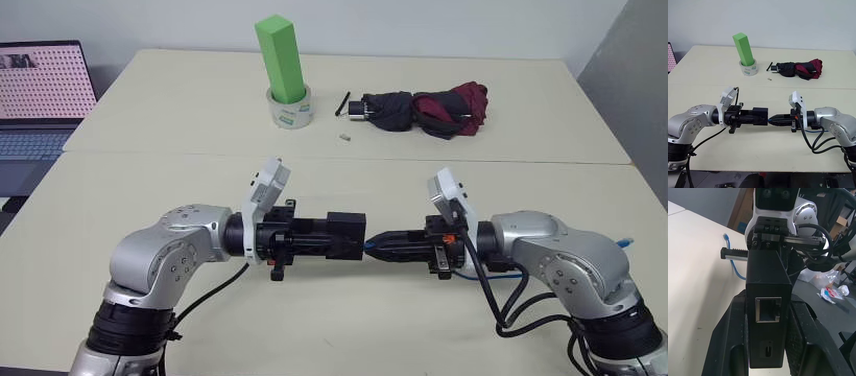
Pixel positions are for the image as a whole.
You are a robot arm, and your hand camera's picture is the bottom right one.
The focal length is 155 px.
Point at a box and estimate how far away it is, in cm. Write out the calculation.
Position in the image: (766, 306)
Edge pixels: (747, 308), (787, 308)
Apparent size = 787 − 747 = 40 px
Real size ≈ 1.9 cm
Depth = focal length × real size / apparent size = 155 × 1.9 / 40 = 7.4 cm
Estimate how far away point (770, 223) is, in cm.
16.2
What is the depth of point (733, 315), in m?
0.070
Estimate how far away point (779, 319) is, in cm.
7.4
